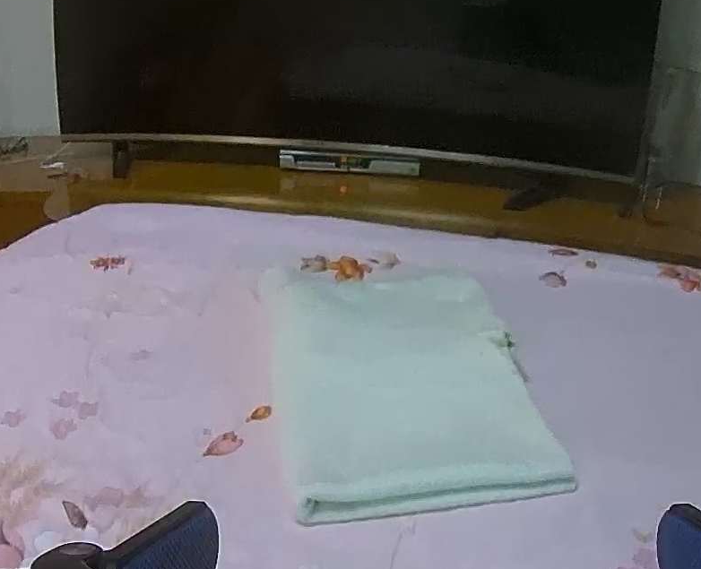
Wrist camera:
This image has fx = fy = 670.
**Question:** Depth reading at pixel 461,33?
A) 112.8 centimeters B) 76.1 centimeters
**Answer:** A

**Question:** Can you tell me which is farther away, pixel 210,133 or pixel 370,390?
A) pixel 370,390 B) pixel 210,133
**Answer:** B

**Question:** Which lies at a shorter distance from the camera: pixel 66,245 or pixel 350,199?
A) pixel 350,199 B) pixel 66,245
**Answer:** B

